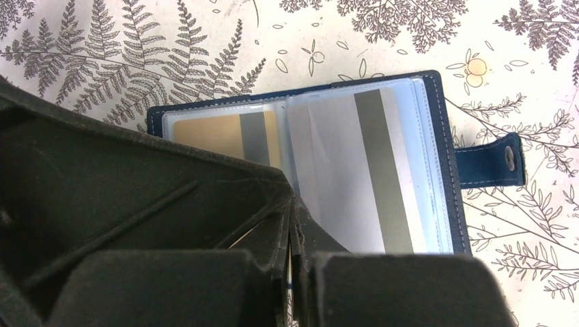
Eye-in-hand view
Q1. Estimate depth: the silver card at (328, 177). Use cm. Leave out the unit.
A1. 14.8

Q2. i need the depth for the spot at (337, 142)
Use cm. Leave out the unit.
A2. 14.9

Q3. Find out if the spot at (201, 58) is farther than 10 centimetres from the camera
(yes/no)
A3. Yes

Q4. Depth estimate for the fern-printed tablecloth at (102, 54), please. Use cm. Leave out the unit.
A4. 17.0

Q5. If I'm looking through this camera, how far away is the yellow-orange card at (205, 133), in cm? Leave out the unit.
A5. 15.3

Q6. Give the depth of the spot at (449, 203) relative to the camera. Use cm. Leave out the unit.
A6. 14.1

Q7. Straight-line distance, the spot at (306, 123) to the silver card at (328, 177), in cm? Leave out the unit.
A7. 3.0

